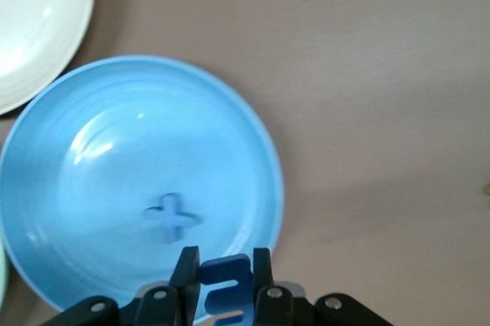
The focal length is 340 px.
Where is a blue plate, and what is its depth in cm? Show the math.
Position in the image: (137, 160)
Edges: (0, 225), (262, 124)
Size in pixels = √((262 − 0)² + (225 − 124)²) = 281 px
Real size ≈ 19.5 cm
Distance = focal length × real size / size in pixels = 340 × 19.5 / 281 = 23.6 cm
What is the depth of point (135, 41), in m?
0.256
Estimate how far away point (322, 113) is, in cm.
26.6
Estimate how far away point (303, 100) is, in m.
0.265
